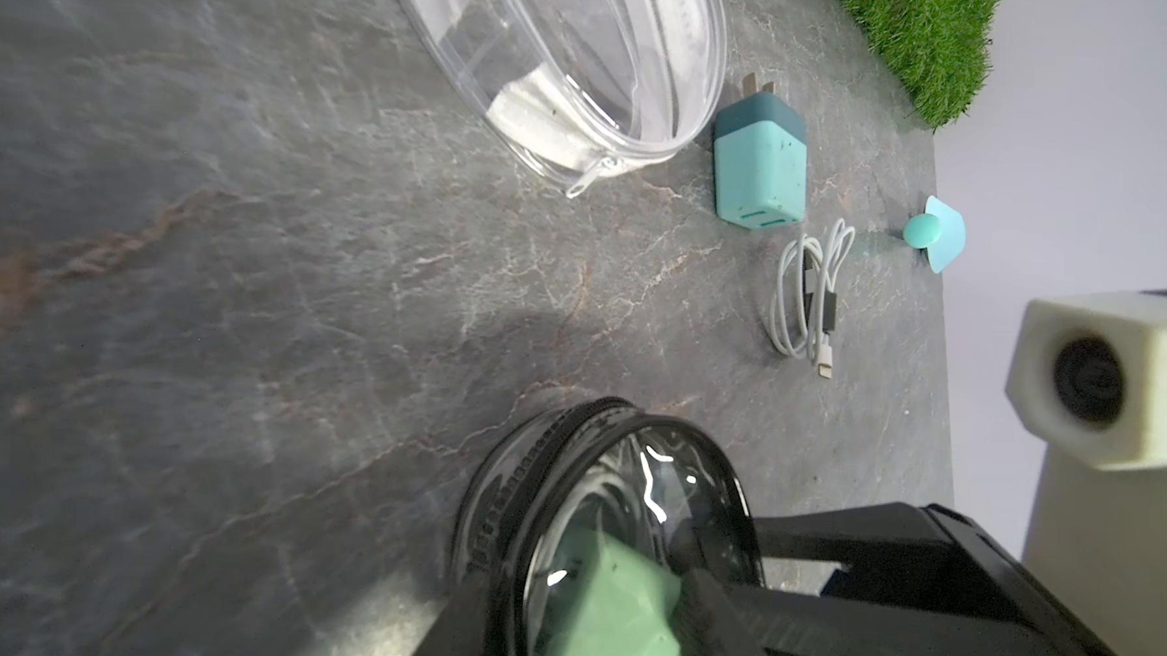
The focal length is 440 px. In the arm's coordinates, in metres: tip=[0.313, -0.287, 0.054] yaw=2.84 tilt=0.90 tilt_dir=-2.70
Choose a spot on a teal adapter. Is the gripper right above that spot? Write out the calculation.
Teal adapter: at (760, 166)
Spot straight below the gripper: (491, 553)
Error right in the picture: about 0.107 m
Error up in the picture: about 0.128 m
Picture right, in the arm's axes = (cos(yaw), sin(yaw)) = (cos(2.84), sin(2.84)) = (-0.955, 0.297)
Picture up, in the arm's axes = (-sin(yaw), cos(yaw)) = (-0.297, -0.955)
Move = error right * picture right + error up * picture up = 0.107 * (-0.955, 0.297) + 0.128 * (-0.297, -0.955) = (-0.140, -0.090) m
Goal = tip + move = (0.313, -0.287) + (-0.140, -0.090) = (0.173, -0.377) m
Length of the move = sqrt((-0.140)^2 + (-0.090)^2) = 0.166 m
Lined up (within 0.02 m)? 0.166 >= 0.02, so no
